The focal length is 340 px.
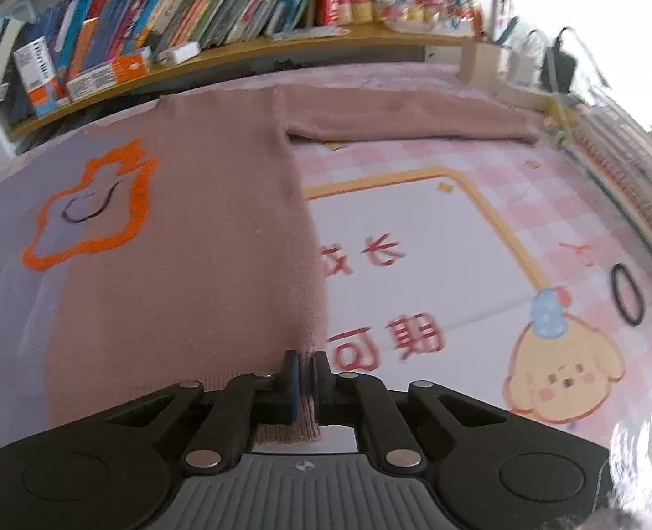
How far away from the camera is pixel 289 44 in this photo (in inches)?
17.53

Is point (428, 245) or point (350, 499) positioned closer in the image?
point (350, 499)

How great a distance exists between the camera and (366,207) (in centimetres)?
24.5

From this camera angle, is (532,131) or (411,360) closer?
(411,360)

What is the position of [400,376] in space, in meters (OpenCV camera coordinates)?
(0.039, 0.056, 0.164)

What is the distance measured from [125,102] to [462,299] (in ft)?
2.328

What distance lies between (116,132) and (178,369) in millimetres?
355

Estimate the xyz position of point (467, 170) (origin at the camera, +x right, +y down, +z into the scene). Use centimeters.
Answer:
(12.6, -8.4, 27.6)

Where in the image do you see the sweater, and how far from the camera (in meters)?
[186,257], 0.209 meters

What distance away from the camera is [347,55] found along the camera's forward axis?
2.067 ft

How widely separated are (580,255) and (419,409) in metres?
0.228

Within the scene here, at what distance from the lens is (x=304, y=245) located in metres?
0.209

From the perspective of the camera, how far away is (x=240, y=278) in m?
0.197

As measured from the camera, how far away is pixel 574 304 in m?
0.186

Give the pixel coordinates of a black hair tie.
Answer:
[627, 301]

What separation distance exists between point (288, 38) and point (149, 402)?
1.800 feet

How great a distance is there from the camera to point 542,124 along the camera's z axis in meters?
0.352

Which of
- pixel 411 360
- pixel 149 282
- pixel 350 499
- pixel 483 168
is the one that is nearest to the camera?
pixel 350 499

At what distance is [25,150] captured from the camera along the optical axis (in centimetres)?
43.0
